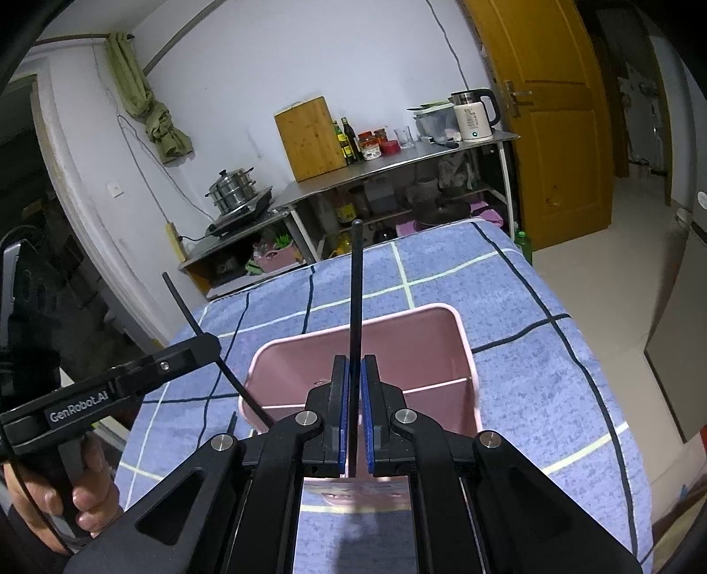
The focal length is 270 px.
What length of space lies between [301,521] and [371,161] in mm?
1374

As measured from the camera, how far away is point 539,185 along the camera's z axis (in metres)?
1.09

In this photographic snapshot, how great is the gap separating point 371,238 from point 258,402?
152.9 centimetres

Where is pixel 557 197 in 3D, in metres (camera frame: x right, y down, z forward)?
(1.148, -0.556, 1.113)

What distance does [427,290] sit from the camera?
0.39 metres

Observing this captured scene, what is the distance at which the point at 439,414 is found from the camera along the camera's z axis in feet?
0.53

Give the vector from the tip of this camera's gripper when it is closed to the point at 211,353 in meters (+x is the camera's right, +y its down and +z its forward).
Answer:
(-0.084, -0.003, 0.015)

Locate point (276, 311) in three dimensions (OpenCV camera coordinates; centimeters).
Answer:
(-14.0, 2.7, 49.8)

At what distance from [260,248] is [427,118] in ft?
3.56

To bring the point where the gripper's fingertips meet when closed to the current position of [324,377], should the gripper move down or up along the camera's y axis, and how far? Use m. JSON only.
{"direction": "down", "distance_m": 0.030}

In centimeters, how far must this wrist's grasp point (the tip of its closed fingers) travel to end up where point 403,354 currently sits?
7.0

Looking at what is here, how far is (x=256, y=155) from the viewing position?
1.40 metres

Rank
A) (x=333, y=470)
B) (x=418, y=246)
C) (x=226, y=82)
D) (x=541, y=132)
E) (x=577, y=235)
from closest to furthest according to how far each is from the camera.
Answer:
(x=333, y=470)
(x=418, y=246)
(x=541, y=132)
(x=226, y=82)
(x=577, y=235)

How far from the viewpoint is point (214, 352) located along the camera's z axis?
146 mm

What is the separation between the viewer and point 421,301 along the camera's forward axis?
1.236ft

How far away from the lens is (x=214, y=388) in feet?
1.28

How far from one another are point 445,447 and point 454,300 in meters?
0.31

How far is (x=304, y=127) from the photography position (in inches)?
50.00

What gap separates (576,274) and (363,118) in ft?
4.71

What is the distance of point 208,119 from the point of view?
1.23 metres

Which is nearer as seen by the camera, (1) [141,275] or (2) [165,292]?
(1) [141,275]

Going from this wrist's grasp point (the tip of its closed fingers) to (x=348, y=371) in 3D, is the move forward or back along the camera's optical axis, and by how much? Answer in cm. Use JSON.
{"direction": "back", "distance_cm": 2.1}

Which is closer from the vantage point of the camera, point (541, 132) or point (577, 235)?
point (541, 132)

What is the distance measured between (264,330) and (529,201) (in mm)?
1404

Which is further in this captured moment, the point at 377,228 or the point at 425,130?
the point at 377,228

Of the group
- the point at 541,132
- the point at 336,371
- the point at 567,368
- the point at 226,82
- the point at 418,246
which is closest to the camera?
the point at 336,371

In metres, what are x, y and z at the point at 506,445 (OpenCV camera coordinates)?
(0.045, 0.043, 0.060)
